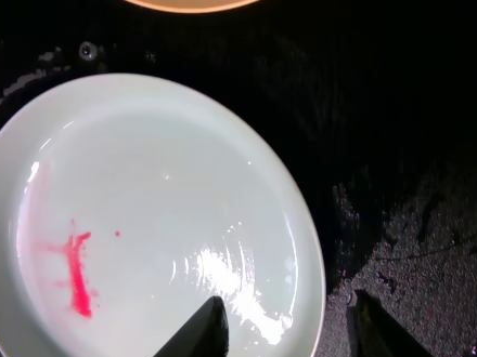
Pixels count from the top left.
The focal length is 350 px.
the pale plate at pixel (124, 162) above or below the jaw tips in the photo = Above.
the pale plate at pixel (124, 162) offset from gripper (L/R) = Left by 7.6 cm.
